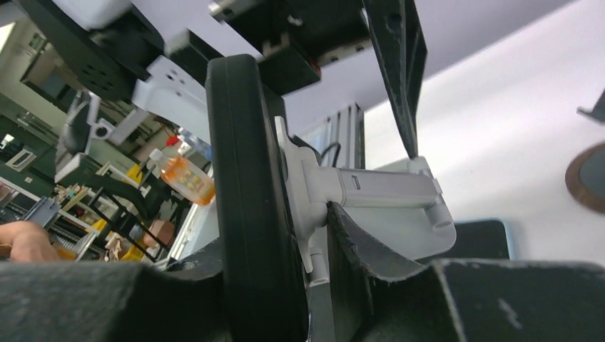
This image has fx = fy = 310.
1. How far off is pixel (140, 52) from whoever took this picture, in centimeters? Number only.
35.5
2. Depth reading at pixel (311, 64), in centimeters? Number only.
22.1
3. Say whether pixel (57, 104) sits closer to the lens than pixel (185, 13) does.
no
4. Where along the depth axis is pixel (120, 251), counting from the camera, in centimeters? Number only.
277.0
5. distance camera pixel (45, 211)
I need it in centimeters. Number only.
277.2
